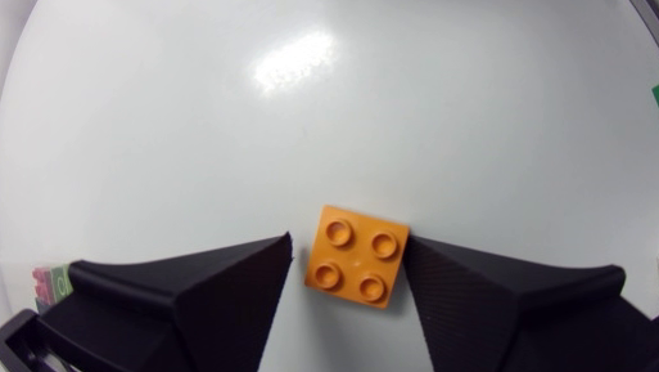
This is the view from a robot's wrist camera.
Query: Along the viewing direction, how far away is the point at (316, 304)? Round it.
Result: About 12 cm.
Query: For this image, determine the depth of the bright oblong glare seen at (292, 61). Round it.
Result: About 13 cm.
Query: How far is it from the bright oblong glare seen at (292, 61) over to the point at (116, 191)? Round it.
Result: About 14 cm.
